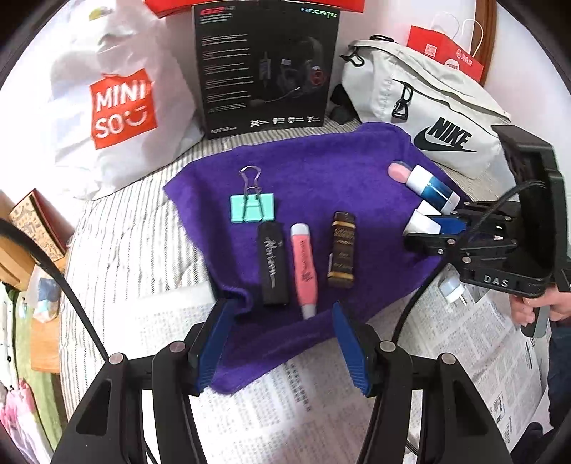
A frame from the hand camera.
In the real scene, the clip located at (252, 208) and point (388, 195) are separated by 7 in, point to point.
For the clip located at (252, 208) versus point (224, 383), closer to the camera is point (224, 383).
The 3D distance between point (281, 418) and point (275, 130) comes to 15 in.
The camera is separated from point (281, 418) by 5 in.
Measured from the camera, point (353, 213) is 9 in away.
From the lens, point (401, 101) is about 10 in away.
